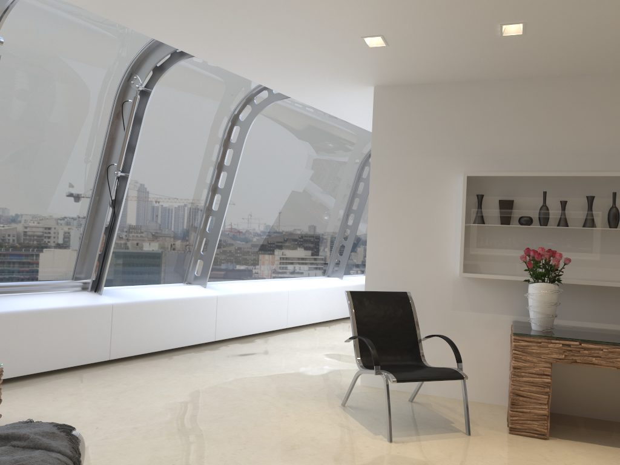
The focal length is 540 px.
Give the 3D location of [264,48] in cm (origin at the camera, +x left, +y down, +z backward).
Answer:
(37, -149, -435)

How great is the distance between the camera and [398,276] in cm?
509

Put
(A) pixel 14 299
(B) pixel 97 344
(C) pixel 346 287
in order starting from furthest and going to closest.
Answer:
(C) pixel 346 287 → (B) pixel 97 344 → (A) pixel 14 299

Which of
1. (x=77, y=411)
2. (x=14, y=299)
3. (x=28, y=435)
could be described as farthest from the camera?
(x=14, y=299)

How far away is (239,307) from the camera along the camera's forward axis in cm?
714

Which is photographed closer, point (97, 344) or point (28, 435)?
point (28, 435)

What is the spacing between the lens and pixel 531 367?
3949mm

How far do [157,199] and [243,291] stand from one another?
1790mm

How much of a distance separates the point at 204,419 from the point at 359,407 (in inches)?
50.9

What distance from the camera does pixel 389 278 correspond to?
512 cm

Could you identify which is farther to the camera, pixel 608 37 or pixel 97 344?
pixel 97 344

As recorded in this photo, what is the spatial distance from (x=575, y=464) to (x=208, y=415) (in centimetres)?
256

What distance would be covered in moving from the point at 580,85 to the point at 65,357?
5.25 m

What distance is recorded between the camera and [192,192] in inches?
261

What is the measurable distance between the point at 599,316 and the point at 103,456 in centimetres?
392

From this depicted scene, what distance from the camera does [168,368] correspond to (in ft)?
18.0

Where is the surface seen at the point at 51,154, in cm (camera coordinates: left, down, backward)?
(243, -73, -505)

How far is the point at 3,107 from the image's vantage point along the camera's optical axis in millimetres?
4584

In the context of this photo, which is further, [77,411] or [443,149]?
[443,149]

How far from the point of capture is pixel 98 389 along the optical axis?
15.2 ft

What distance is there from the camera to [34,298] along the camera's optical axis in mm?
5045

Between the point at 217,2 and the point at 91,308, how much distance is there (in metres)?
3.26

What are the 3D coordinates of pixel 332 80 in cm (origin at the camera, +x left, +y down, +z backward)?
(-21, -145, -512)
